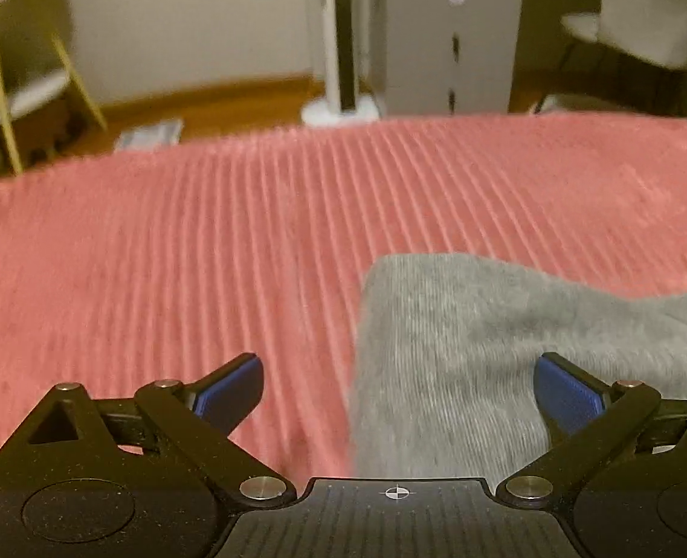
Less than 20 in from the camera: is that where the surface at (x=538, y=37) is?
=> no
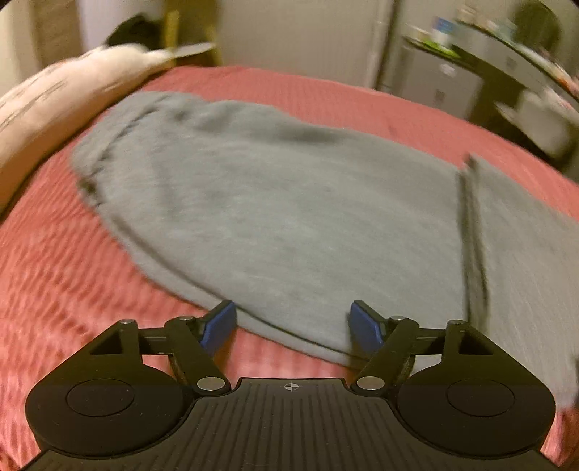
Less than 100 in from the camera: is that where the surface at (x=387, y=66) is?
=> yes
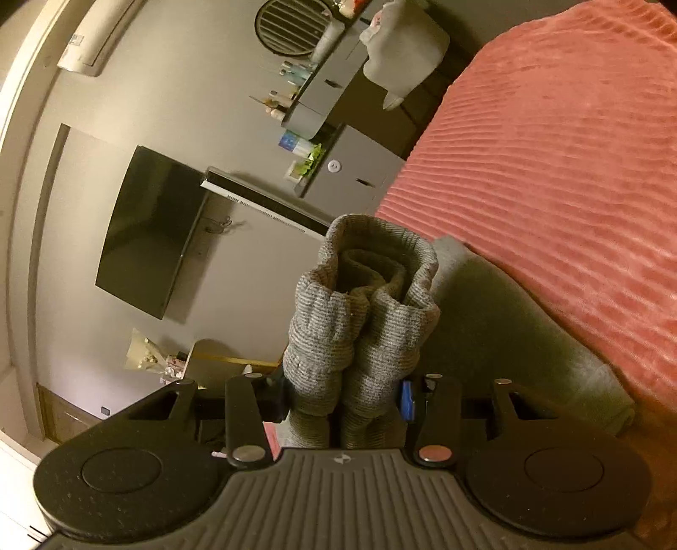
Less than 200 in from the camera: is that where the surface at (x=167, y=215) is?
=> yes
